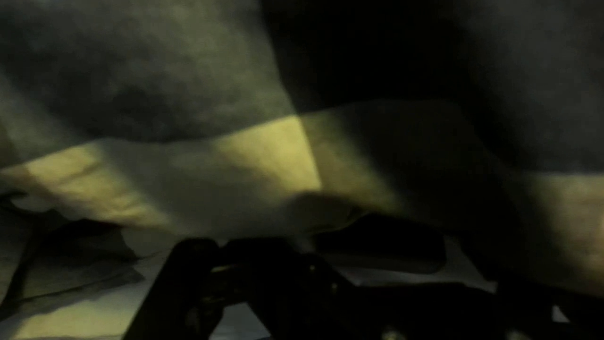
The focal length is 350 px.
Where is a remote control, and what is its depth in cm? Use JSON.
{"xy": [387, 245], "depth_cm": 13.8}
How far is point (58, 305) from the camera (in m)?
0.161
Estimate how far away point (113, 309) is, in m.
0.163
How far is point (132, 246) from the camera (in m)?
0.150
